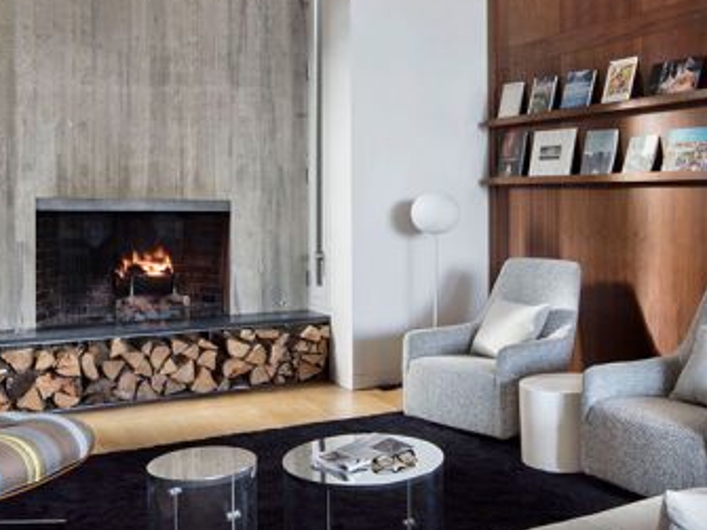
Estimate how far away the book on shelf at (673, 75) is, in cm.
461.7
